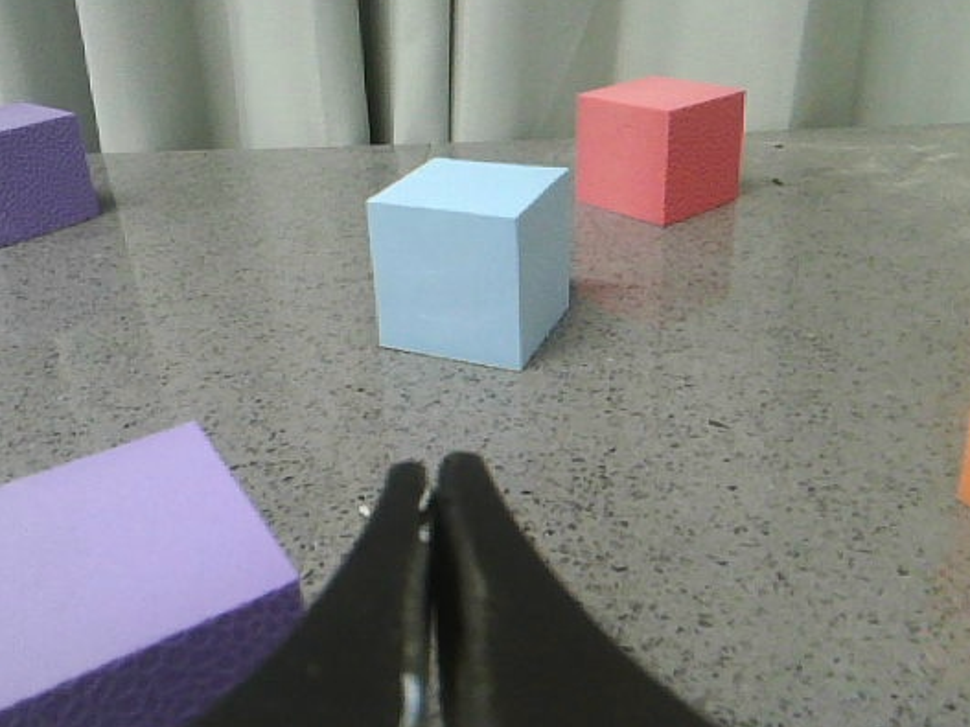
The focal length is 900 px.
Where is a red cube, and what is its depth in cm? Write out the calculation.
Position in the image: (661, 146)
Endpoints: (577, 151), (742, 151)
Size in pixels = 742 - 577 = 165 px
Physical size: about 8.5 cm
Distance from the camera = focal length * physical size / size in pixels = 900 * 8.5 / 165 = 46.4 cm
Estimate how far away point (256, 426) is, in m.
0.31
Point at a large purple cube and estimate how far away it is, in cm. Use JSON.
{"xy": [74, 586], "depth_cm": 15.5}
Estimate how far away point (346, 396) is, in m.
0.33
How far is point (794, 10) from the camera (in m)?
0.58
